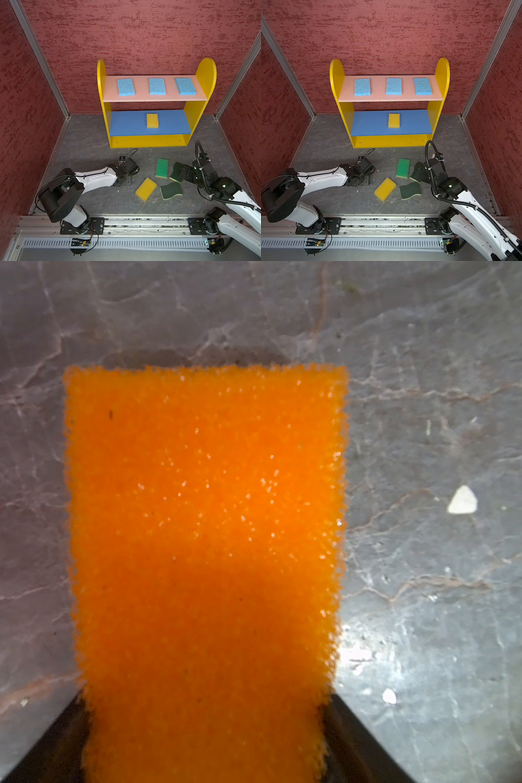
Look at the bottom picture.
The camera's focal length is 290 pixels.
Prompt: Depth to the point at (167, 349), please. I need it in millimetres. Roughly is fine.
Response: 85 mm

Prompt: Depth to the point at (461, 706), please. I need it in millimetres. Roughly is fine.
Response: 113 mm

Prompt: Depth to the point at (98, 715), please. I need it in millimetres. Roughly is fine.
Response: 75 mm

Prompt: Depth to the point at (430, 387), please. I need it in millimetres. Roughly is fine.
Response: 101 mm

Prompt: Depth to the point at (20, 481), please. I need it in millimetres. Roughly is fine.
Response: 80 mm

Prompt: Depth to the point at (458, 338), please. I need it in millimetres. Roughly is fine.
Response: 101 mm

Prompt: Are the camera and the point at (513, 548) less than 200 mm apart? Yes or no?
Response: yes

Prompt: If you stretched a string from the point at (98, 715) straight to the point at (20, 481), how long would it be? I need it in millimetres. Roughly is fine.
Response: 69 mm

